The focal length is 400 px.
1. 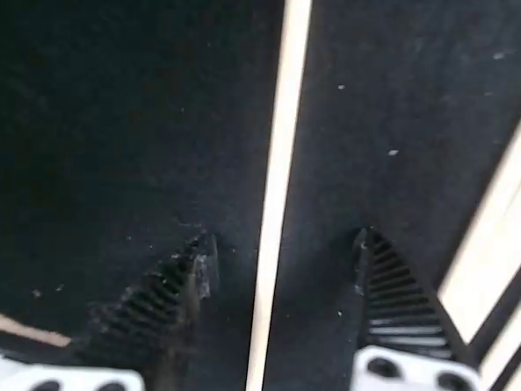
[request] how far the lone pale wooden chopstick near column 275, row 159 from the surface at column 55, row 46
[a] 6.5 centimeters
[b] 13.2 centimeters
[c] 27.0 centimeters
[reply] a
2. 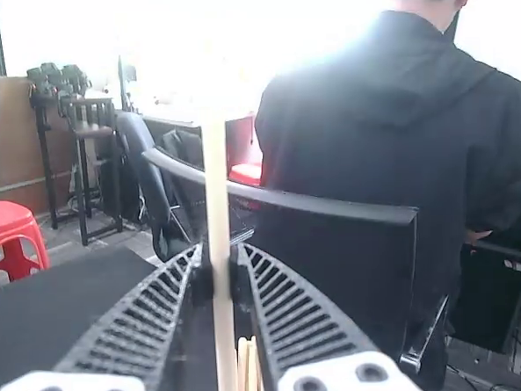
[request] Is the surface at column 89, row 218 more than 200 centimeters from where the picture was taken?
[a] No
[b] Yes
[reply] b
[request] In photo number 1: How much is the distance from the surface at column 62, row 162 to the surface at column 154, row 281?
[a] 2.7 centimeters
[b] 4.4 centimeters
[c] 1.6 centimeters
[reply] b
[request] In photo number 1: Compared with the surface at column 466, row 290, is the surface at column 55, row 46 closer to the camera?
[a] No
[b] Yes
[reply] b
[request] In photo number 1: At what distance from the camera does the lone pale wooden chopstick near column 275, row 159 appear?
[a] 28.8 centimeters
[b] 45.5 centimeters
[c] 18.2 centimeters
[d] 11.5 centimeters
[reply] d
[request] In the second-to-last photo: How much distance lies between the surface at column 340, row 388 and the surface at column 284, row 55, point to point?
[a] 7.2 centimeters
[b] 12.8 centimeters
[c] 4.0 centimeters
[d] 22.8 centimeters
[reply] b
